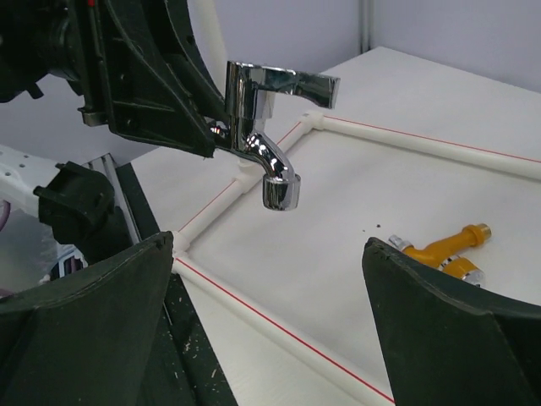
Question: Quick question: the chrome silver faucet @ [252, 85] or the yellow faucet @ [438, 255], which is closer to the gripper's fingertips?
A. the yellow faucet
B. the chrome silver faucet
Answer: B.

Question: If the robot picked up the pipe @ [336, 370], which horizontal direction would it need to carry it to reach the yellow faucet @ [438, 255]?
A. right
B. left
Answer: A.

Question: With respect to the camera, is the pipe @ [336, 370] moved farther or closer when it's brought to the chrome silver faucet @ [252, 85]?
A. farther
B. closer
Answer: B.

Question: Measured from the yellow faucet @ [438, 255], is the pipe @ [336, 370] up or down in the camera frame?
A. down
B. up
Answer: A.

